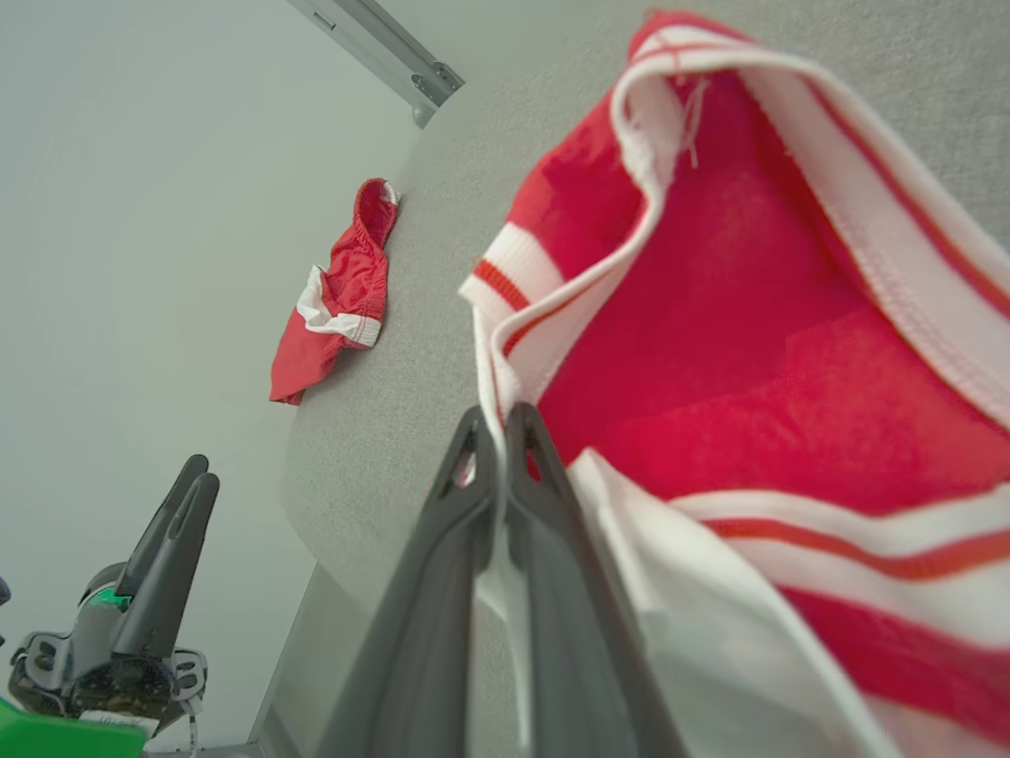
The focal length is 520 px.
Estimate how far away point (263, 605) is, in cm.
89.7
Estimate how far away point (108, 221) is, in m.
0.72
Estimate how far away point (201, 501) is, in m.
0.24
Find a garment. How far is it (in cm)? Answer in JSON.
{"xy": [336, 319], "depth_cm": 42.6}
